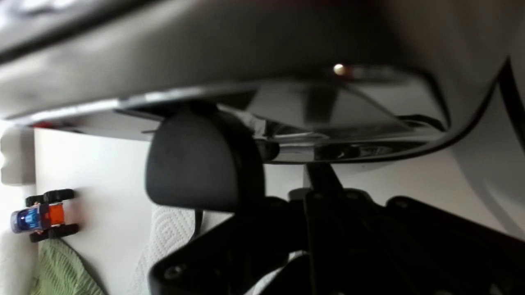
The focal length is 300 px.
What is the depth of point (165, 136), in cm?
8.5
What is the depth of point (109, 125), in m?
0.09
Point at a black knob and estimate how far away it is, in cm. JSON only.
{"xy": [192, 164], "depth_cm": 8.1}
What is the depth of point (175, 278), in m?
0.08
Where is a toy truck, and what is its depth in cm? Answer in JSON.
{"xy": [44, 215], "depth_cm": 30.6}
